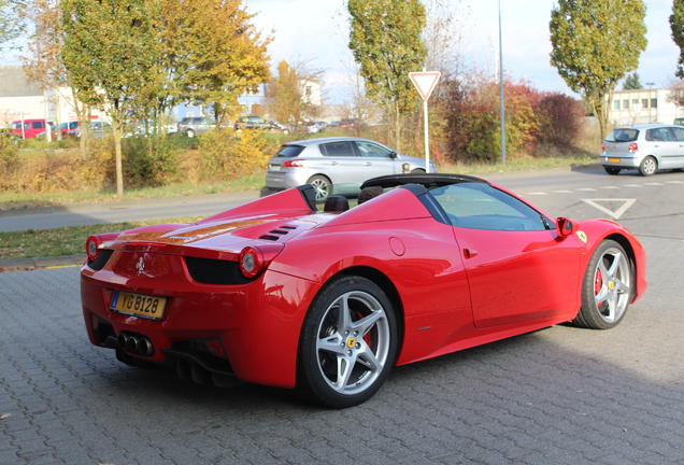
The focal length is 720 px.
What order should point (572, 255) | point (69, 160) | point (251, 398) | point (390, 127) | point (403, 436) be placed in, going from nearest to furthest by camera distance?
1. point (403, 436)
2. point (251, 398)
3. point (572, 255)
4. point (69, 160)
5. point (390, 127)

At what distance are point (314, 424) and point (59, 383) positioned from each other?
192 cm

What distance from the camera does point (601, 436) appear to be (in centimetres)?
364

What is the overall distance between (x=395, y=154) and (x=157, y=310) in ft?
55.1

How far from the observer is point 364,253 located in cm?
412

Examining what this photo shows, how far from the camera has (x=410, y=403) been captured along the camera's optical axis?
4207 millimetres

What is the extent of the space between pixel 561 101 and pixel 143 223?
2794cm

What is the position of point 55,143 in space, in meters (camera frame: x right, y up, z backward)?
(-15.58, 4.82, -39.00)

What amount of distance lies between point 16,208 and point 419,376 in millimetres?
17134

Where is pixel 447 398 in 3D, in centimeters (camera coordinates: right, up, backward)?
(63, -99, -427)

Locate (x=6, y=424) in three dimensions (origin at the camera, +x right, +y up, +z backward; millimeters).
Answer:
(-1853, -1062, -3969)

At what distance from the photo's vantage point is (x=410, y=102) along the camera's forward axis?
26.1m

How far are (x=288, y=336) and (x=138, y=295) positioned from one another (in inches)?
38.2

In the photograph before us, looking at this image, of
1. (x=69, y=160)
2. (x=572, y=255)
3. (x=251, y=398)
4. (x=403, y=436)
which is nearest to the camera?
(x=403, y=436)

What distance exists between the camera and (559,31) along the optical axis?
106ft

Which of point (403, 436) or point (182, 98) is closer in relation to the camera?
point (403, 436)

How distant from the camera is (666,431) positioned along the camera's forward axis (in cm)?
369

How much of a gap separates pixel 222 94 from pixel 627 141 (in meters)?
14.6

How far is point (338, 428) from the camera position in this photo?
381 cm

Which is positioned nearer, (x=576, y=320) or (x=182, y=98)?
(x=576, y=320)

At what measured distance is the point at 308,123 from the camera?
29734mm

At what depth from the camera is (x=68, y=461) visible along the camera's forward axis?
3.44 meters

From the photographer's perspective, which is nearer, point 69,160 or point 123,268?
point 123,268
